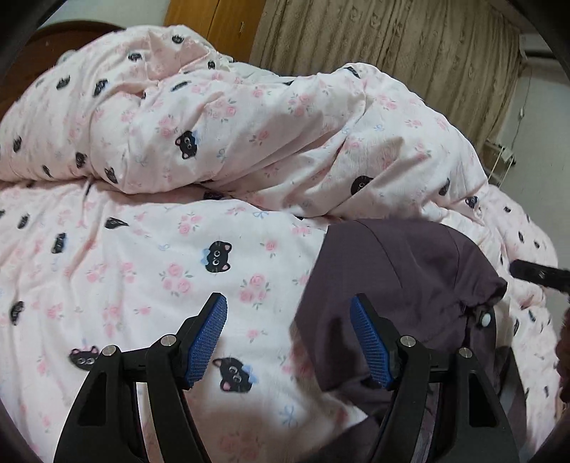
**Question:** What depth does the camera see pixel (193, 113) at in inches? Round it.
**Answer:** 8 in

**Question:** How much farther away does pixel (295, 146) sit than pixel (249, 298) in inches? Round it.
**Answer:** 2 in

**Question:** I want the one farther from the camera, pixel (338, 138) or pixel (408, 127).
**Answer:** pixel (338, 138)

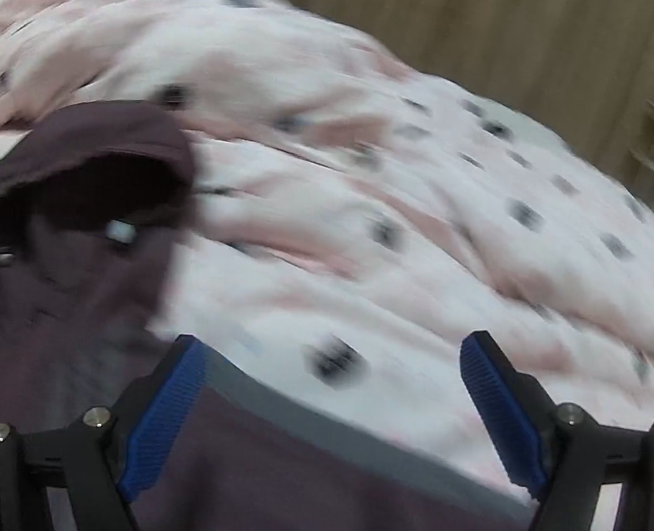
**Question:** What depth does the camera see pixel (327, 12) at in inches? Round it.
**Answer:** 63 in

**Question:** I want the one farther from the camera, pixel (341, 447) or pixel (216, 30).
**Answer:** pixel (216, 30)

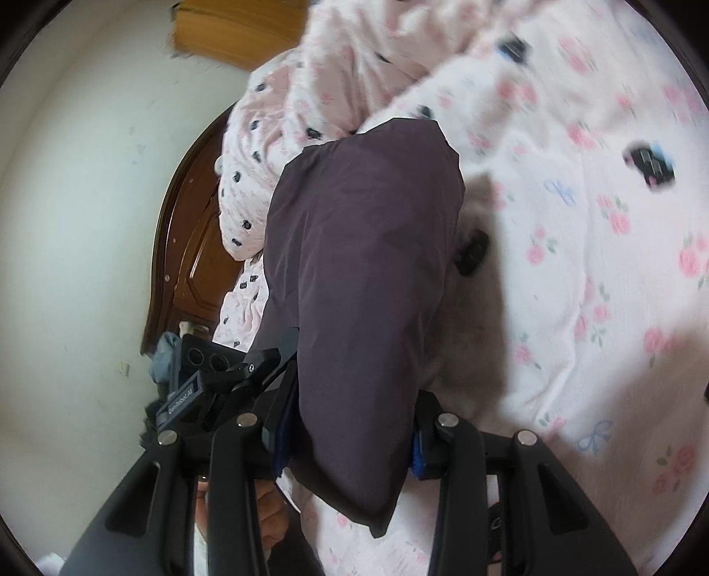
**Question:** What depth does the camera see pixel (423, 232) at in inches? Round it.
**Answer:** 4 in

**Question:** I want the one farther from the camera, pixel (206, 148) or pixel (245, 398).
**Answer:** pixel (206, 148)

